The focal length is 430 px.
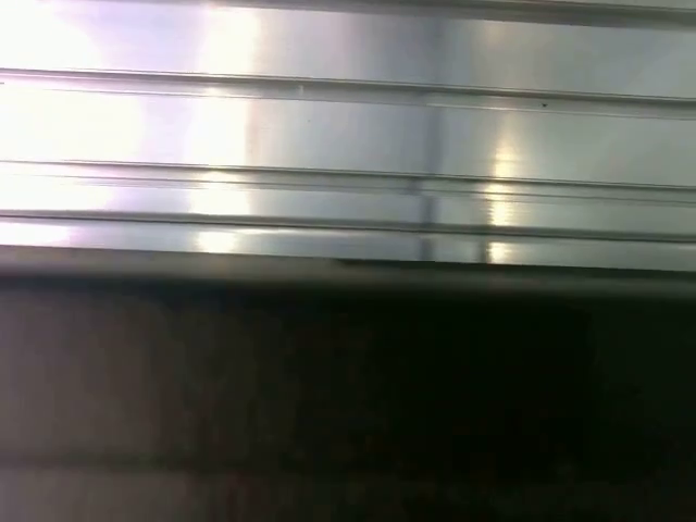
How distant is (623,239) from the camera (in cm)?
20.2

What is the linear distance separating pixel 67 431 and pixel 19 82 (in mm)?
155

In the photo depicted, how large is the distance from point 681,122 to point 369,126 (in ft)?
0.486

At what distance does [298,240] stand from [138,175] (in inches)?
3.14

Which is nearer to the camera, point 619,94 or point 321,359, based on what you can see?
point 321,359

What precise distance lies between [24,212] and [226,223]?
93 millimetres

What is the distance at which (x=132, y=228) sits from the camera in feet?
0.647

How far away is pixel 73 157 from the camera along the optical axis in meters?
0.194

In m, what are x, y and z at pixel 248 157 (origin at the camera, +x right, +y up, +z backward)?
(-0.046, 0.050, -0.198)

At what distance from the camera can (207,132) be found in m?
0.196

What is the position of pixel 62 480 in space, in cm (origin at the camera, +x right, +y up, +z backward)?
(-11.9, -8.9, -17.8)

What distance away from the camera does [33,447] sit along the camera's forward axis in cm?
17.6

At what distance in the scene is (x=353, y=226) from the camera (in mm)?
201

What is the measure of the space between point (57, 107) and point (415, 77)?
163mm

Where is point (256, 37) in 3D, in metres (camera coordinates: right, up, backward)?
(-0.041, 0.103, -0.193)

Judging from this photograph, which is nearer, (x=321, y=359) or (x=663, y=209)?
(x=321, y=359)

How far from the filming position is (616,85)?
0.649 feet

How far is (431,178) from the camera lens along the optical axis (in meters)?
0.201

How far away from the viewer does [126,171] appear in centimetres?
19.7

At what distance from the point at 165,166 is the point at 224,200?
3.1 centimetres
